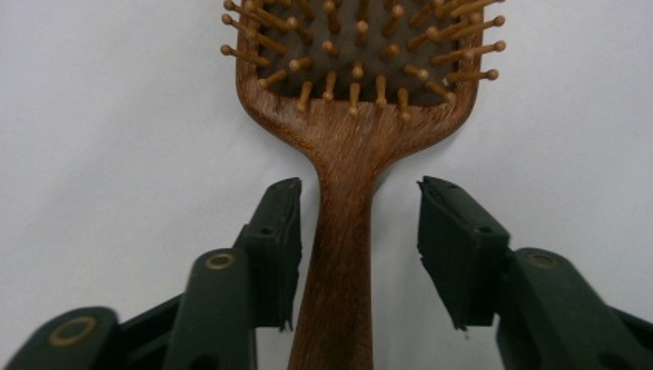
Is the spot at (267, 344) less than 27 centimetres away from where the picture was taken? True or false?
true
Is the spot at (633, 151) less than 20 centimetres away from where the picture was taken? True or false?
true
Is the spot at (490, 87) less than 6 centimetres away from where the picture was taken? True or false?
false
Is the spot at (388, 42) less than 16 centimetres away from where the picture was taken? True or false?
true
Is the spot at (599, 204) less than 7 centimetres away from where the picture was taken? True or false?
false
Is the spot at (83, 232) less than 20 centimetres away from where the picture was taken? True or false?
true
